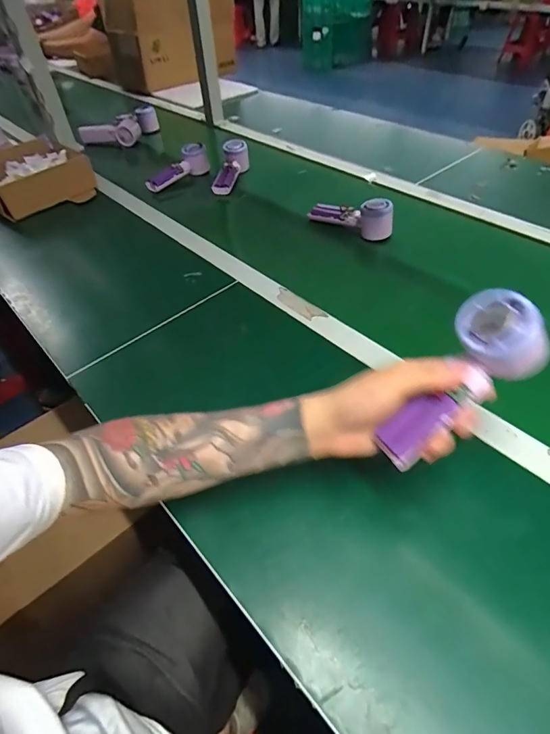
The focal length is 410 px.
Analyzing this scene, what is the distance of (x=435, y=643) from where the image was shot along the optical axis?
1.087 ft

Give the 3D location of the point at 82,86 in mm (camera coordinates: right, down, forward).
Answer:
(-776, -1129, 1654)

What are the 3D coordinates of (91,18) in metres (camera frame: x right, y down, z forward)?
(-0.634, -1.204, 1.421)

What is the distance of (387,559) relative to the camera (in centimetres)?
37.7

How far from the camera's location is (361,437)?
14.20 inches

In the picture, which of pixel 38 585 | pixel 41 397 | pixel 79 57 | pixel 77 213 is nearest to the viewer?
pixel 38 585

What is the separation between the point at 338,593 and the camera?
363mm

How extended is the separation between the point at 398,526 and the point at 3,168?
1101 mm

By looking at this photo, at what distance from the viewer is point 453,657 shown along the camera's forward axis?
1.061ft

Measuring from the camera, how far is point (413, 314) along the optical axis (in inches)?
33.36

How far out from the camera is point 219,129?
3.730 feet

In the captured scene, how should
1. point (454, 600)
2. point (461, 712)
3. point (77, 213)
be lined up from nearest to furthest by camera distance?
point (461, 712) → point (454, 600) → point (77, 213)

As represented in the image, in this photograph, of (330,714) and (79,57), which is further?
(79,57)

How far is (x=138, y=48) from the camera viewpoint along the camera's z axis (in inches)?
46.94

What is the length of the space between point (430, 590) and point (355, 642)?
7.9 centimetres

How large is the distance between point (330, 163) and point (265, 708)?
1.143 metres

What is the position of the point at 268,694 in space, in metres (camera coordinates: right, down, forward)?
(-0.012, 0.625, 0.786)

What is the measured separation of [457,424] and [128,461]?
0.279 meters

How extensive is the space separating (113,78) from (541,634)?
2.009 m

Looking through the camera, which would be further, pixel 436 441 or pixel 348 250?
pixel 348 250

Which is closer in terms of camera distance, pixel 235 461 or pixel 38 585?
pixel 235 461

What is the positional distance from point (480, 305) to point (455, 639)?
0.269 meters

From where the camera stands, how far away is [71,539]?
71.5cm
